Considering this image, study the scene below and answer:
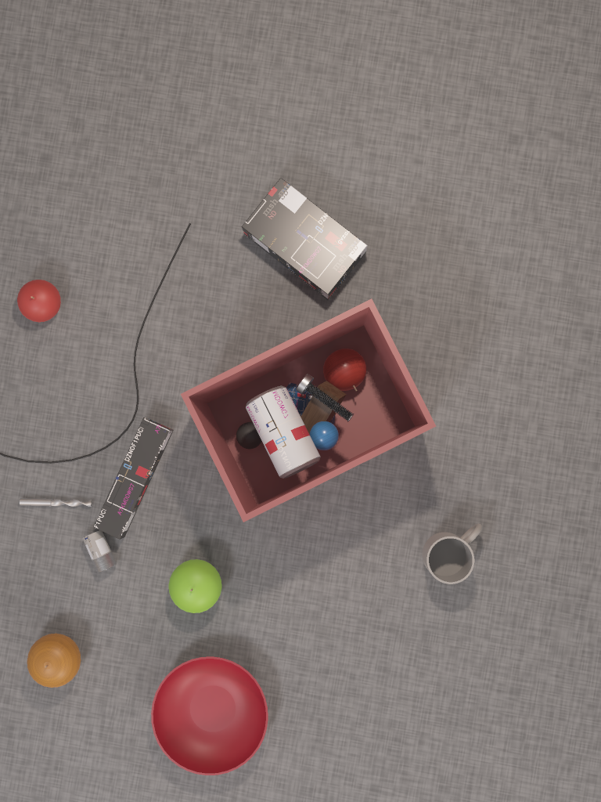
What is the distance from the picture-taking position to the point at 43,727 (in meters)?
1.633

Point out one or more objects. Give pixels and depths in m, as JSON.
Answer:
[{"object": "battery", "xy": [99, 550], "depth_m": 1.610}, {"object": "bowl", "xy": [209, 716], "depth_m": 1.622}]

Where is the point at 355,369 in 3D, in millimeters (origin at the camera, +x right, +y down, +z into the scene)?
(85, -49, 1577)

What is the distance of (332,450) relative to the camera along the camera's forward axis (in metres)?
1.636

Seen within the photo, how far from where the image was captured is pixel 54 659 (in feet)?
5.128

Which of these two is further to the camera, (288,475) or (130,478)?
(130,478)

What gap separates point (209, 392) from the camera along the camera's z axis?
1.509 m

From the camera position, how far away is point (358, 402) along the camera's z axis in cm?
163.9

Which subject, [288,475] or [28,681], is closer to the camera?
[288,475]

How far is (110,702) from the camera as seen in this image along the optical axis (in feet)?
5.352

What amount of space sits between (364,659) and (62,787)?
52.5 cm

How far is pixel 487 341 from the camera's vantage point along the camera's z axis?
1.640m

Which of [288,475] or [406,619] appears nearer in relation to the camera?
[288,475]

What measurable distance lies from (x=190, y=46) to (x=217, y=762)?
3.784ft

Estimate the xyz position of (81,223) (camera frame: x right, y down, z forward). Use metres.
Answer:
(-0.358, -0.290, 1.668)

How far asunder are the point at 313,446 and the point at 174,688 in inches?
18.48

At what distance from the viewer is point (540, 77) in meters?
1.657

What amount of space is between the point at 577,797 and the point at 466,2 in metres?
1.288
